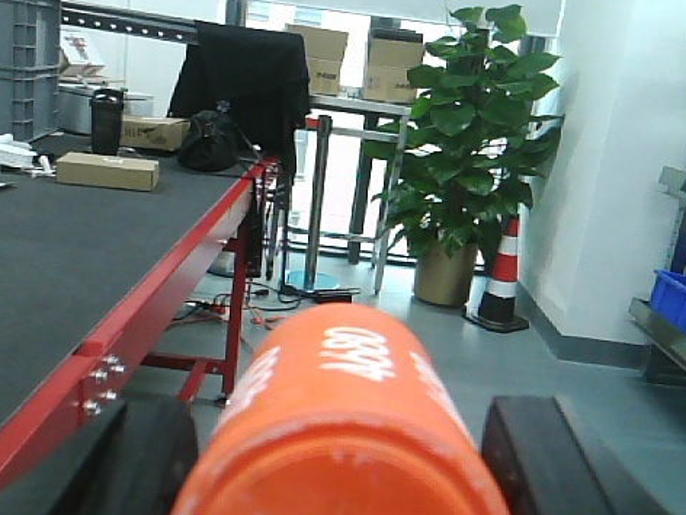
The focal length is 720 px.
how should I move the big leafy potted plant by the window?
Hold it by the pot and keep it upright so the leaves and stems don't get damaged.
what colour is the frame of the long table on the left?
Red
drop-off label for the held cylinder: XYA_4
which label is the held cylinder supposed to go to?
XYA_4
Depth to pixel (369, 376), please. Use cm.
10.9
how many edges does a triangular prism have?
A triangular prism has nine edges.
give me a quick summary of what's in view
A printed cylinder is held between dark gripper fingers in a workshop, with a long dark-topped table, cardboard boxes, a big potted plant and a traffic cone behind it.
